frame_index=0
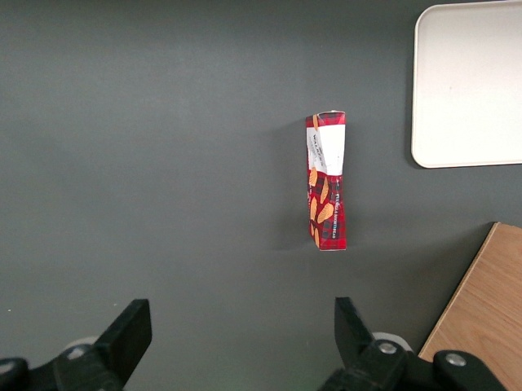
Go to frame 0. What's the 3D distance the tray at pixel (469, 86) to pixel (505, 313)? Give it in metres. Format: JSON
{"value_m": 0.380}
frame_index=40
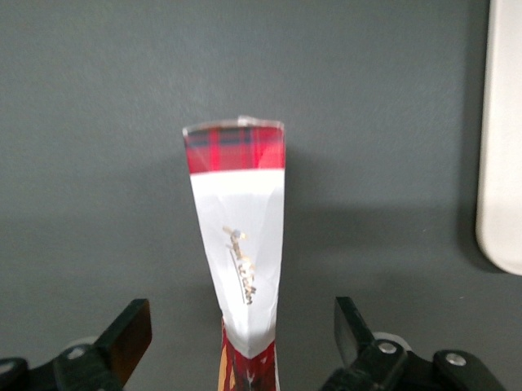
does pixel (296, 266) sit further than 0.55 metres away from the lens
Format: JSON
{"value": false}
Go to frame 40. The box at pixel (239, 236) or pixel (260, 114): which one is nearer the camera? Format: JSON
{"value": "box at pixel (239, 236)"}
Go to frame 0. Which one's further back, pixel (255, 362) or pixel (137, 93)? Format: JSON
{"value": "pixel (255, 362)"}
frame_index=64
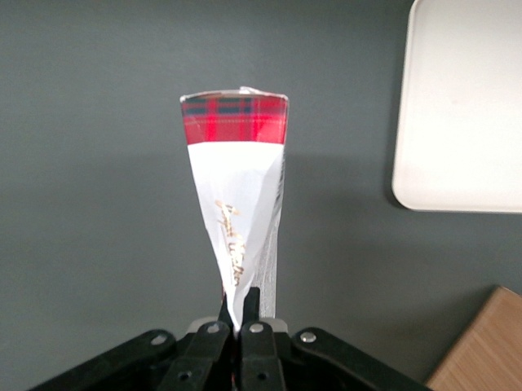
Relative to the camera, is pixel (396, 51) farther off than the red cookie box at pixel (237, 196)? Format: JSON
{"value": true}
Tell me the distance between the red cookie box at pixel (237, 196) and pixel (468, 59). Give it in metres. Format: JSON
{"value_m": 0.391}
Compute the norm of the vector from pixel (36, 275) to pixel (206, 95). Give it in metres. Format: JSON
{"value_m": 0.477}
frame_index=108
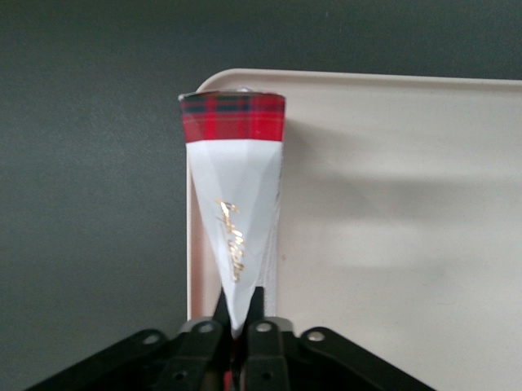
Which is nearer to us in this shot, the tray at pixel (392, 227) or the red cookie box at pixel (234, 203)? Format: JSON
{"value": "red cookie box"}
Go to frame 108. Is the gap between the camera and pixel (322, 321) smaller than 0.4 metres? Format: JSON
{"value": true}
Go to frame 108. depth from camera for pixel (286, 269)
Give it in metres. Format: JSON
{"value_m": 0.234}
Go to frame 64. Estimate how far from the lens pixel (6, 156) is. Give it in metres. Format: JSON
{"value_m": 0.429}
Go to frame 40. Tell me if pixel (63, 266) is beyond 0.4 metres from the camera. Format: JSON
{"value": false}
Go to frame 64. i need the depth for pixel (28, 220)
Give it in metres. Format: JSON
{"value_m": 0.448}
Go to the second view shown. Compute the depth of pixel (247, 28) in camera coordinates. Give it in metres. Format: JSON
{"value_m": 0.215}
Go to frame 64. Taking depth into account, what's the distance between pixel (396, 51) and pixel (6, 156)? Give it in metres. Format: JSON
{"value_m": 0.528}
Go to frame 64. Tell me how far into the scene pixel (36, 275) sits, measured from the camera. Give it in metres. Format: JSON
{"value_m": 0.466}
